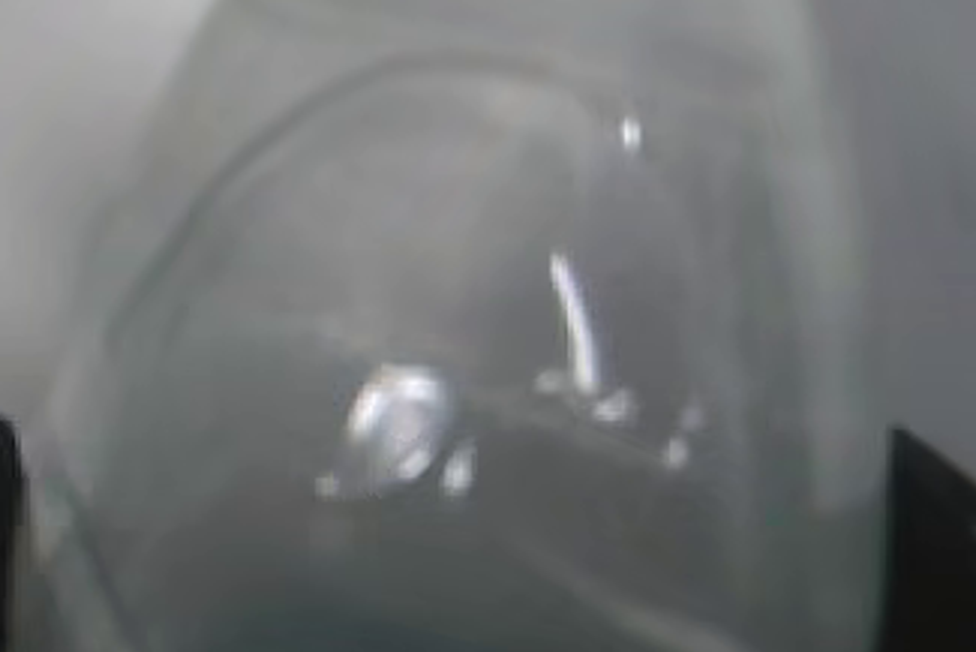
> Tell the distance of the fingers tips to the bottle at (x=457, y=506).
The bottle at (x=457, y=506) is located 0.015 m from the end effector's fingertips.
